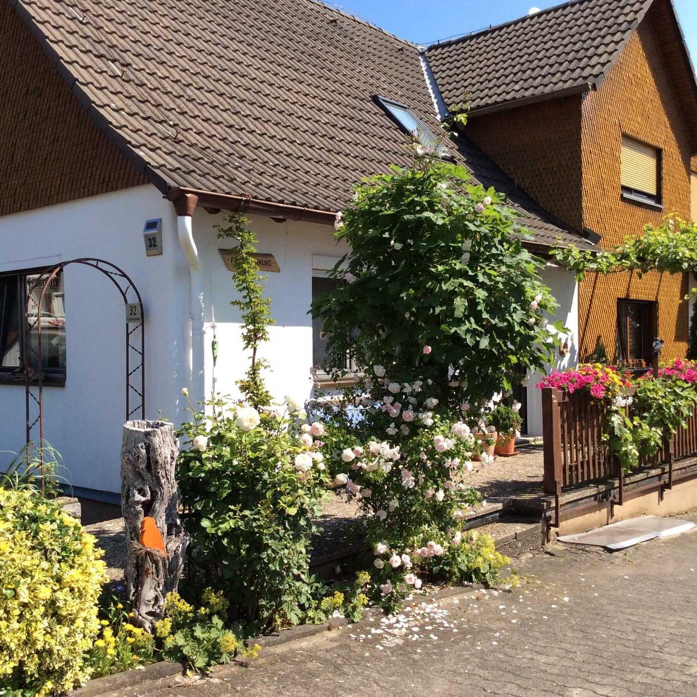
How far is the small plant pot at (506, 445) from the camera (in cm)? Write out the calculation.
Opposite edges: (505, 435), (505, 456)
True size ~ 28.6 cm
Size in pixels = 456 - 435 = 21 px
Focal length ~ 780 px
Depth = focal length * true size / size in pixels = 780 * 28.6 / 21 = 1062.3 cm
